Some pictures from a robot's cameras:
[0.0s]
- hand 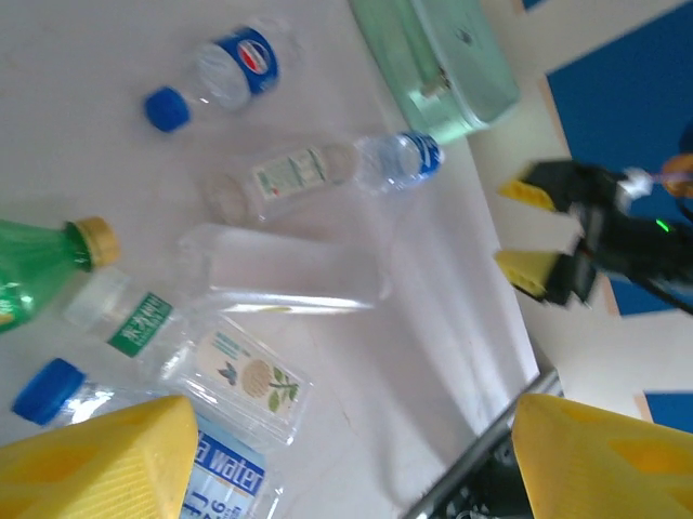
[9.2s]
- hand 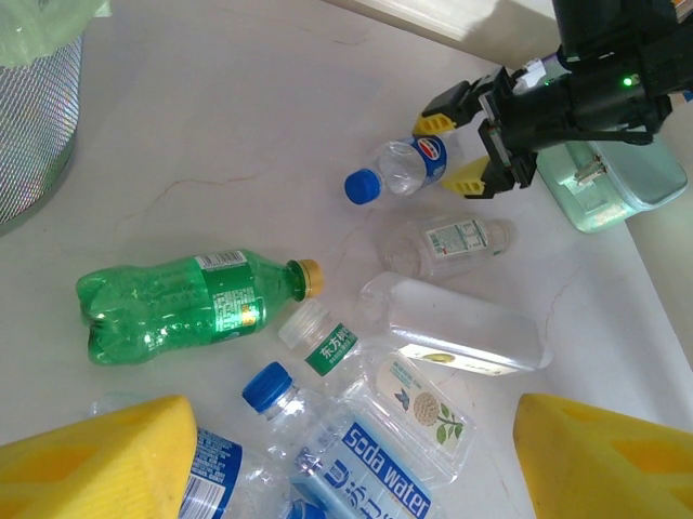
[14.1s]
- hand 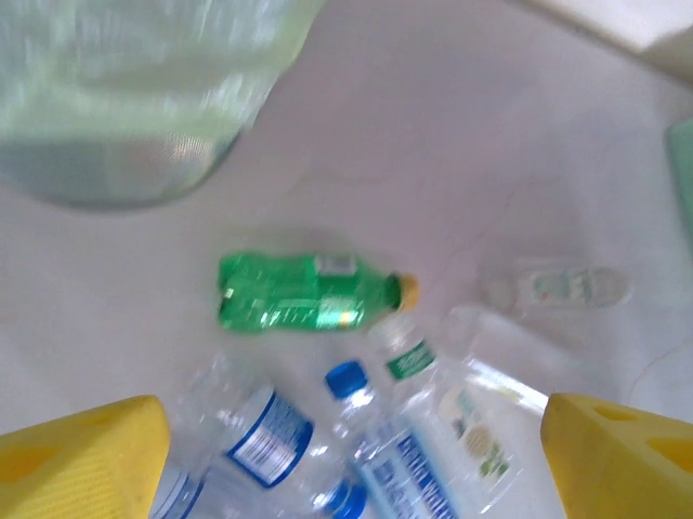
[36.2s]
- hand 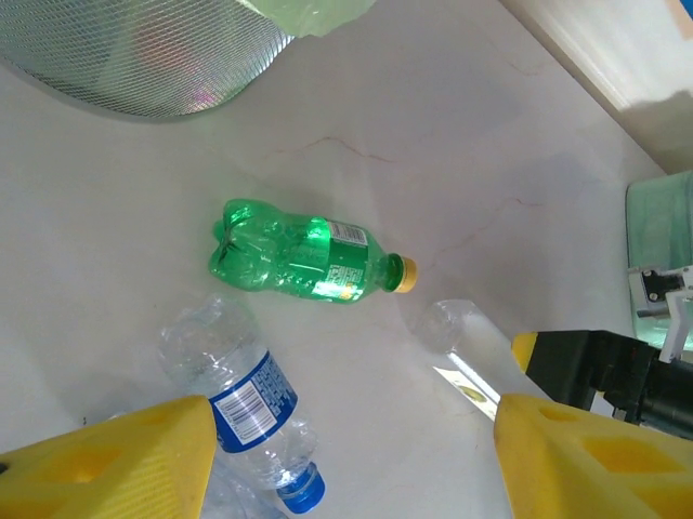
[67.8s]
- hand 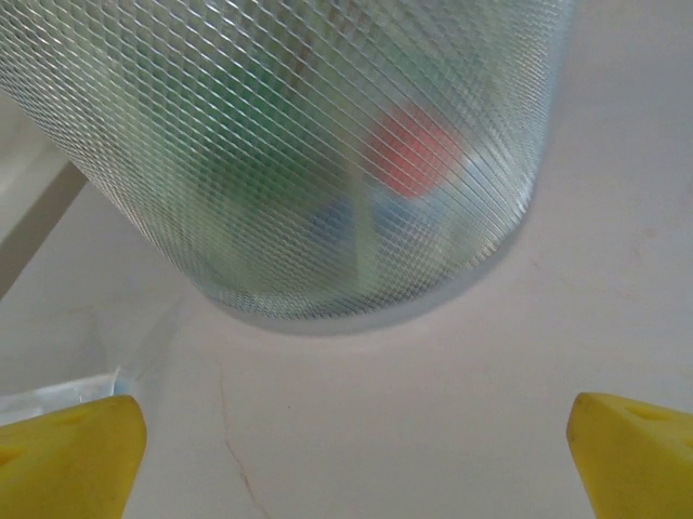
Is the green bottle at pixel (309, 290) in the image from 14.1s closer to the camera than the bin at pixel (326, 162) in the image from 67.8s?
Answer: Nope
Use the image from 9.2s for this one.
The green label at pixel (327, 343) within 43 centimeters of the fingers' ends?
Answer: Yep
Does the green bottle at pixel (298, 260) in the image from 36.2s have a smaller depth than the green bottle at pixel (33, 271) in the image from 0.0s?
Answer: Nope
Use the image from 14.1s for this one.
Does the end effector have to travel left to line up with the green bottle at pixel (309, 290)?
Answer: Yep
